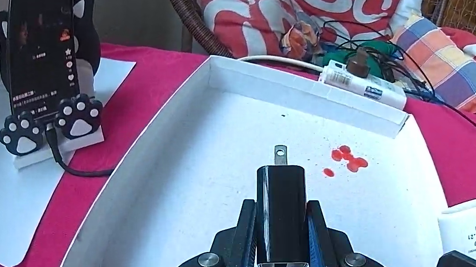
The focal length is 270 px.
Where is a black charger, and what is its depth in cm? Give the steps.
Pixel: (281, 205)
Endpoints: (256, 209), (305, 207)
Span in the image = √((305 − 256)² + (209 − 207)²) = 49 px
True span ≈ 1.9 cm
Distance from the camera = focal length × true span / span in the image = 270 × 1.9 / 49 = 10.5 cm
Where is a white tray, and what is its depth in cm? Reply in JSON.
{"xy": [180, 185], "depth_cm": 20.6}
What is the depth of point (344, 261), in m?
0.080
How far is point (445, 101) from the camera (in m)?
0.493
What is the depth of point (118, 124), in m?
0.237
